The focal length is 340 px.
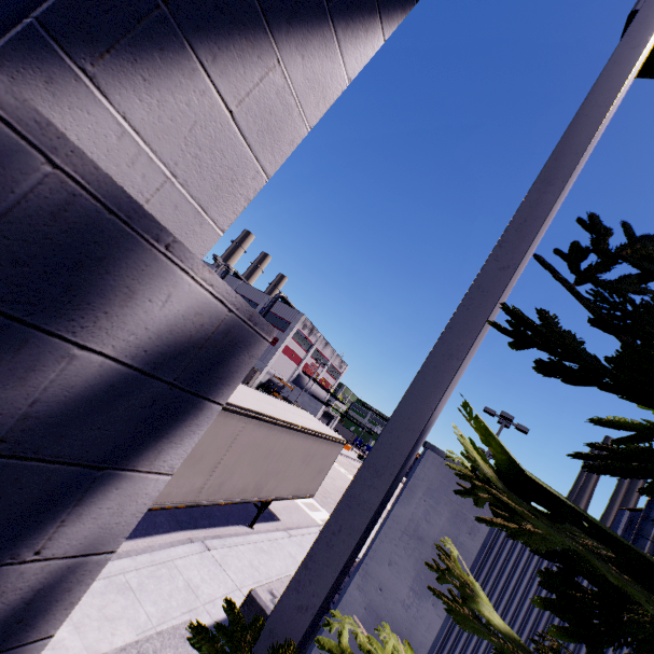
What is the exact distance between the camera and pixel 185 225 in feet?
2.82

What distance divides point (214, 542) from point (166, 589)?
2412 millimetres

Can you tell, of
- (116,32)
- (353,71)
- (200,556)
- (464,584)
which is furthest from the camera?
(200,556)

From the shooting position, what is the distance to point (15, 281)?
1.63 ft

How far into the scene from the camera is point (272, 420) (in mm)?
10217

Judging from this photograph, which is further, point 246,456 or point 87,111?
point 246,456

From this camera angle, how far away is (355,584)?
3.77m

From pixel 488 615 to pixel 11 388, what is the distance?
9.10ft

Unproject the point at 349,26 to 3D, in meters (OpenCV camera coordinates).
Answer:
(0.07, -0.87, 0.98)

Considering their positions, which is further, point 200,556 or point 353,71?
point 200,556

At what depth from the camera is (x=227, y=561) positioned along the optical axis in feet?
30.0

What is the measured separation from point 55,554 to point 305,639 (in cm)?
135

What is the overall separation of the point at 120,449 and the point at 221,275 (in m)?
67.0

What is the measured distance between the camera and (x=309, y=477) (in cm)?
1417

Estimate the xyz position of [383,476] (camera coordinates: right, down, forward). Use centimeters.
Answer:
(28, 74, 170)

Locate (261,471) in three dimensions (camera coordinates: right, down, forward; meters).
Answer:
(-2.06, 4.55, 10.97)

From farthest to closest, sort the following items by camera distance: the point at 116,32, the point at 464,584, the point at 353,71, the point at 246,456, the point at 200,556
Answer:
the point at 246,456 → the point at 200,556 → the point at 464,584 → the point at 353,71 → the point at 116,32

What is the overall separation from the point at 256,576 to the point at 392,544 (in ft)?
24.6

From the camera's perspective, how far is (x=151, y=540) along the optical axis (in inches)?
341

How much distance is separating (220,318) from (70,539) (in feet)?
1.83

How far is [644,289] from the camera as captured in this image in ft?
2.11

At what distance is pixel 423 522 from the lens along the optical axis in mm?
3793

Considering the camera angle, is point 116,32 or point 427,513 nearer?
point 116,32
